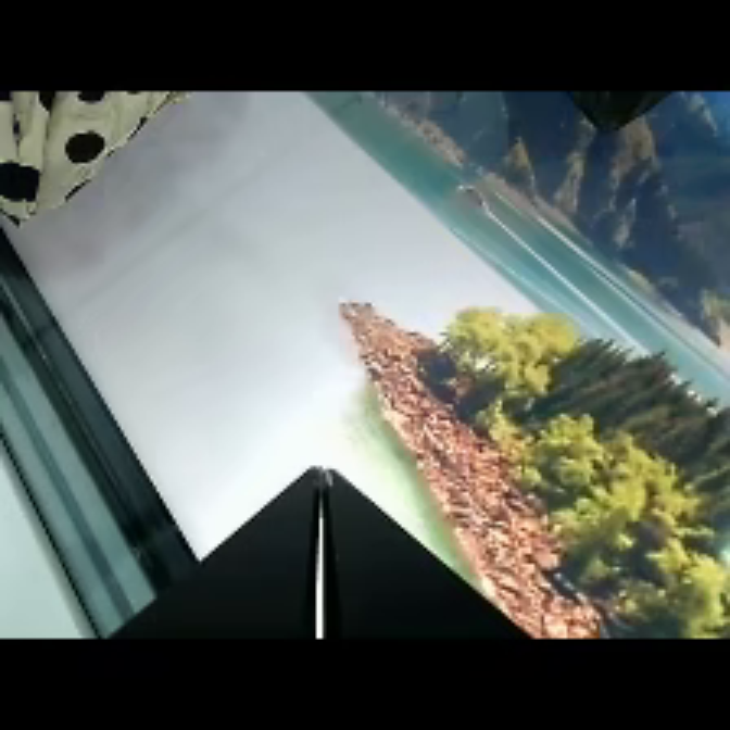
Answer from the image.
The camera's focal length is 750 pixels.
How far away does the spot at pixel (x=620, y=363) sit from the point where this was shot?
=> 41.0 cm
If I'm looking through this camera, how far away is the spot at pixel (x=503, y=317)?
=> 44.0 cm
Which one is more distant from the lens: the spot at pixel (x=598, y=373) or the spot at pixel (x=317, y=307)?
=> the spot at pixel (x=317, y=307)
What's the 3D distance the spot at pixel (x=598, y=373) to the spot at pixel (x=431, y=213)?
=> 15.6 cm
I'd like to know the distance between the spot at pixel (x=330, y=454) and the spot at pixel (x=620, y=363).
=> 16.7 cm
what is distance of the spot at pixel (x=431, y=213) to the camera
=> 49.0 cm
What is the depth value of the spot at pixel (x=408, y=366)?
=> 43.9 cm
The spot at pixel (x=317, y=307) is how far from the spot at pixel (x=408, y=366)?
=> 7.6 cm
